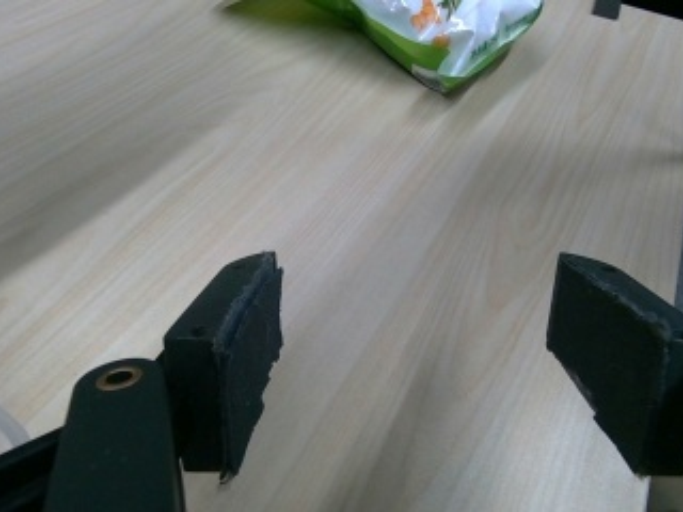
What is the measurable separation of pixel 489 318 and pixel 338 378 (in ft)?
0.217

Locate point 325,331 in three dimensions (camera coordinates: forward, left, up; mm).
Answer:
(182, 6, -30)

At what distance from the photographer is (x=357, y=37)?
12.71 inches

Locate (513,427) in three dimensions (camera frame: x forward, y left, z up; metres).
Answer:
(0.158, -0.061, -0.060)

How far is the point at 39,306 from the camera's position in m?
0.188

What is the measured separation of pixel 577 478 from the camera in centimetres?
14.7

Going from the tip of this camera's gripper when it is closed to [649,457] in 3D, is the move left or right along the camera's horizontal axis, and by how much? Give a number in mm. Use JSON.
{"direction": "right", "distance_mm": 31}

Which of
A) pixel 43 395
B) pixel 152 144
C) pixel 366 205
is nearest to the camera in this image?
pixel 43 395

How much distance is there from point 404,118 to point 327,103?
46mm

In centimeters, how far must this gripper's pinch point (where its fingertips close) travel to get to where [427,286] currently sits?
8.5

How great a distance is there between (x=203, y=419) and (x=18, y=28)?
356 mm

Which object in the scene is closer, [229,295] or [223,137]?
[229,295]

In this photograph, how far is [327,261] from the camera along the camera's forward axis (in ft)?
0.664

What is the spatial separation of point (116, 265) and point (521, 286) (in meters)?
0.172

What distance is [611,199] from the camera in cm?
22.8

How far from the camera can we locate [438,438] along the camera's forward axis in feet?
0.513

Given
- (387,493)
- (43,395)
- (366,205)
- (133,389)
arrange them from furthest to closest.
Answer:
(366,205)
(43,395)
(387,493)
(133,389)

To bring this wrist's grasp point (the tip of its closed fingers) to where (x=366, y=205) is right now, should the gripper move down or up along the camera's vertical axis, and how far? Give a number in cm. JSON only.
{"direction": "up", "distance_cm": 3.2}

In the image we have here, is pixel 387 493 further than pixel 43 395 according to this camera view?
No

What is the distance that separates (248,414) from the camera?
0.269 feet

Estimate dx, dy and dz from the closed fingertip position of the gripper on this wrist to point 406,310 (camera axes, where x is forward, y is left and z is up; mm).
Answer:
(75, -9, -15)

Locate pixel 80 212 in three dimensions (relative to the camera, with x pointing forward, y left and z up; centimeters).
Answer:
(21.9, 11.8, 2.0)

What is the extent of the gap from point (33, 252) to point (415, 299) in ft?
0.532

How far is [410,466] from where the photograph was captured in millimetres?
151

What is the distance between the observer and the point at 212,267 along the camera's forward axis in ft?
0.658

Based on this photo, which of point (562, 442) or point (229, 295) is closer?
point (229, 295)

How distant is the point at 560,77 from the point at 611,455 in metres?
0.244
